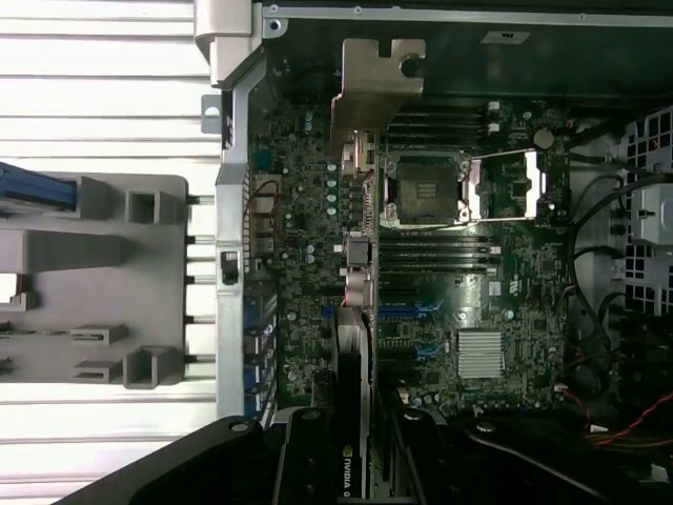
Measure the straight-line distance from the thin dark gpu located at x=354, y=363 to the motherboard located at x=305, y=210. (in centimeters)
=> 27.2 cm
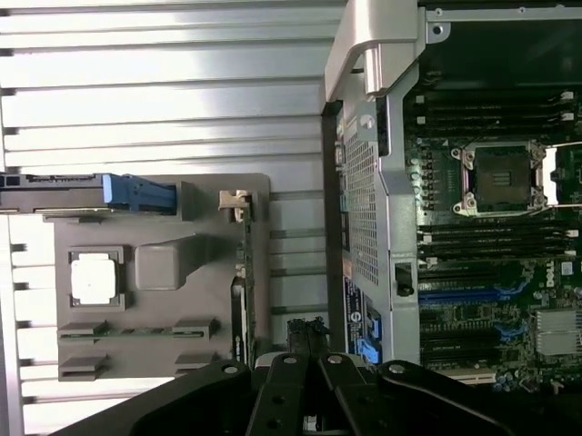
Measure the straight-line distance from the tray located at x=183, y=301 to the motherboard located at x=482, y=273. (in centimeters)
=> 30.6 cm
